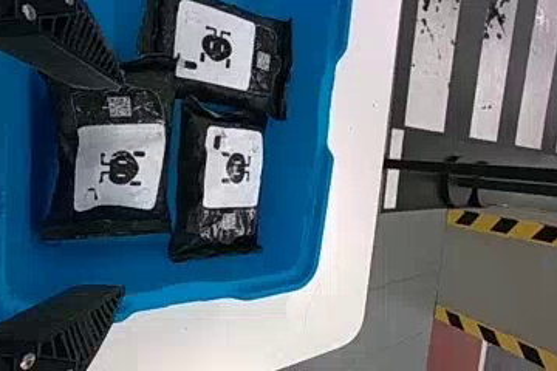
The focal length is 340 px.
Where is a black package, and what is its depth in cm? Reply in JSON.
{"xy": [228, 44], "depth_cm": 26.2}
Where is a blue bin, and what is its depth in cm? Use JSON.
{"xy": [25, 268], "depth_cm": 19.9}
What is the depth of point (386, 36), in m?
0.420
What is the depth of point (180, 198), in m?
0.267
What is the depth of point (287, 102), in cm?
30.3
